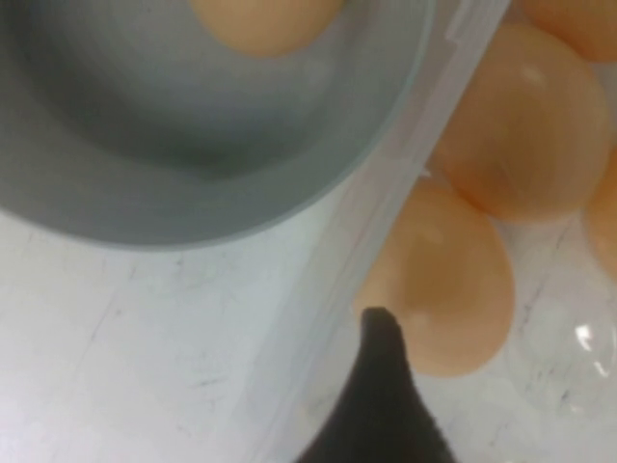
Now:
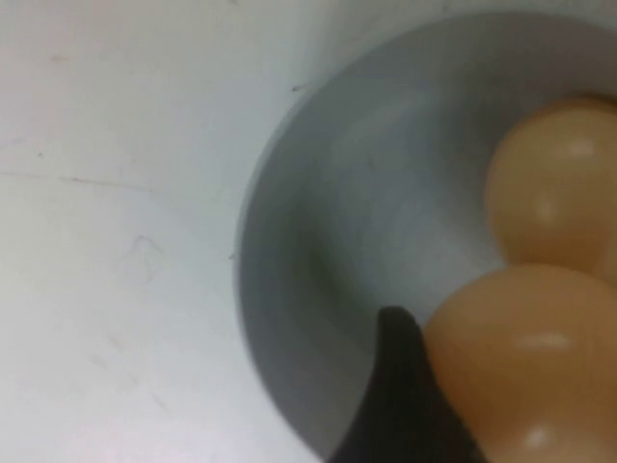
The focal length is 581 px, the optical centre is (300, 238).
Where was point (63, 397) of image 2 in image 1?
out of view
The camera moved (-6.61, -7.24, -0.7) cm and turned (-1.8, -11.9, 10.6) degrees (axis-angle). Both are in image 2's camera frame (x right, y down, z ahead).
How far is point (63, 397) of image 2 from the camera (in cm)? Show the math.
In image 1: out of view, so can't triangulate
Depth by eye ≈ 19.5 cm
